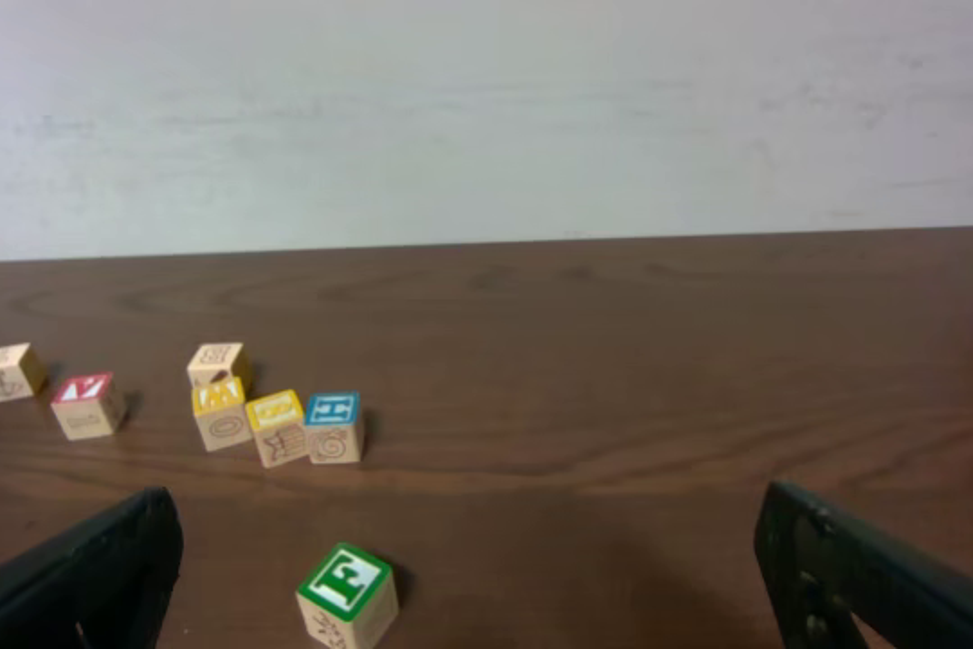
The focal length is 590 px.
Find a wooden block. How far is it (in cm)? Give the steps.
Location: (274, 411)
Endpoints: (269, 397), (290, 460)
Size in pixels = √((290 - 269)² + (460 - 397)²) = 66 px
Real size ≈ 4.0 cm
Depth = focal length × real size / size in pixels = 590 × 4.0 / 66 = 35.8 cm
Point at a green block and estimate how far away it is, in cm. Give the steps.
Location: (343, 585)
Endpoints: (321, 564), (370, 599)
Size in pixels = √((370 - 321)² + (599 - 564)²) = 60 px
Real size ≈ 2.6 cm
Depth = focal length × real size / size in pixels = 590 × 2.6 / 60 = 25.6 cm
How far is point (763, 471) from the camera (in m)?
0.321
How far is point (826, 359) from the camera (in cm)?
40.7
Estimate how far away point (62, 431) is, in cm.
38.4
